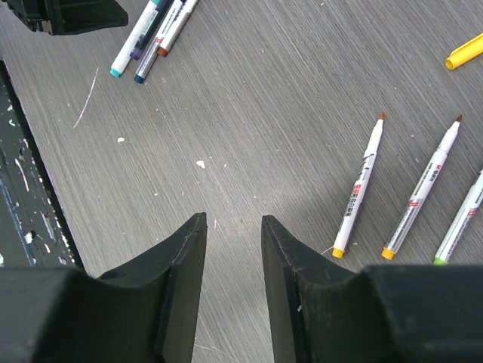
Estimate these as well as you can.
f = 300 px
Q1. How far ahead, along the approach direction, is the yellow cap located at <388, 253> from the gripper fingers?
A1. About 3.6 centimeters.

Q2. gripper has to go right for the yellow cap located at <388, 253>?
A2. Yes.

Q3. Estimate the distance between the camera and the pen located at <440, 155>.
A3. About 24.6 centimeters.

Q4. What side-to-side motion aligns the claw with the pen located at <440, 155>?
A4. Right: 17.2 centimeters.

